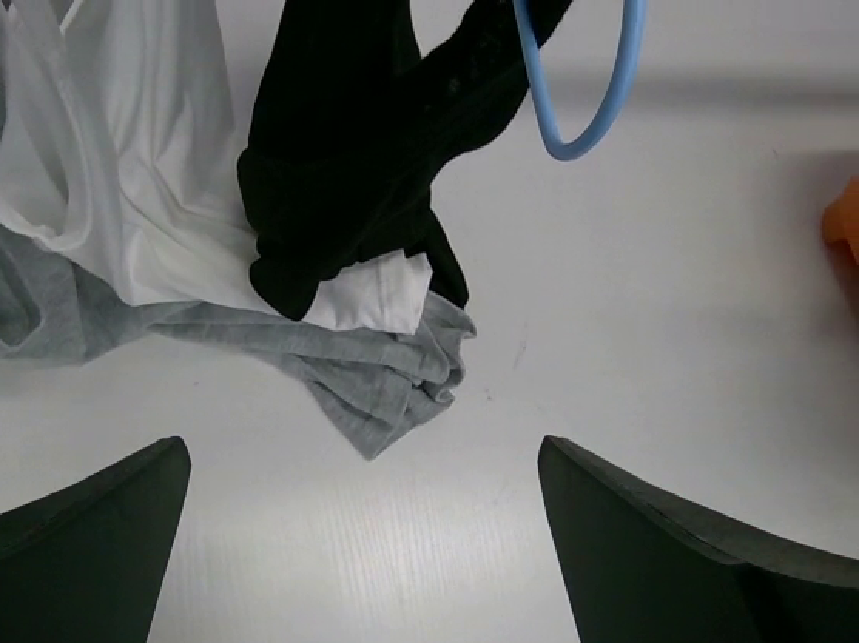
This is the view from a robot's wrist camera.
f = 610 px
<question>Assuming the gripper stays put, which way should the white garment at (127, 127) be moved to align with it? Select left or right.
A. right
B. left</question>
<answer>A.</answer>
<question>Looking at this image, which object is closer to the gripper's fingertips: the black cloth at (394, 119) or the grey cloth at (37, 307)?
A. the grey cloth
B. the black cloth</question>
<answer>B.</answer>
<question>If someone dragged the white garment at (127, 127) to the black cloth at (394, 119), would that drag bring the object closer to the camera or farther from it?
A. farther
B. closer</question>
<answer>B.</answer>
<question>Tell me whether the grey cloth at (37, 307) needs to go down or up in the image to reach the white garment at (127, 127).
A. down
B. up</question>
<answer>B.</answer>
